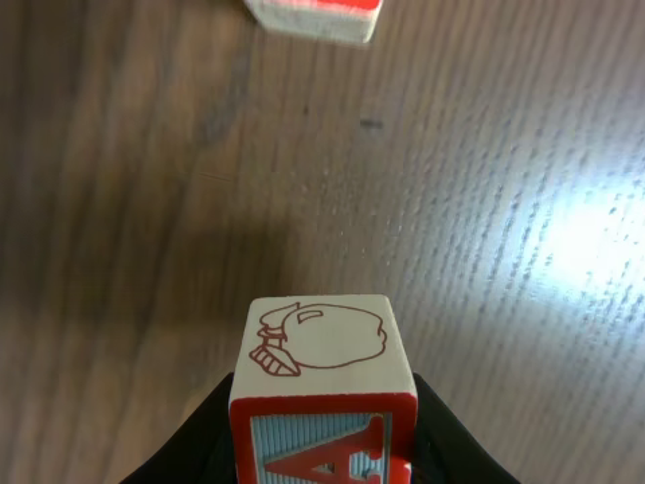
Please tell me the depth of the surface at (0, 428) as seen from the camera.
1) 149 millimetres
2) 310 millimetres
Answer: 1
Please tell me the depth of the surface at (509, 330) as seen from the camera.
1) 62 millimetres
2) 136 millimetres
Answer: 2
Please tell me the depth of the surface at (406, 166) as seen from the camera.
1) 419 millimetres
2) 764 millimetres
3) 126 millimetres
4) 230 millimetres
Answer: 3
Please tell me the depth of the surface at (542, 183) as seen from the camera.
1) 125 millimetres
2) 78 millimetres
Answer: 1
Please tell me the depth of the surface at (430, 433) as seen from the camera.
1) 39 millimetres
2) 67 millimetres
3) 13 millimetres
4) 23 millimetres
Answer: 2
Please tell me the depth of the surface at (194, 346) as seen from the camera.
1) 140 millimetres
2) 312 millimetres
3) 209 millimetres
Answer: 1
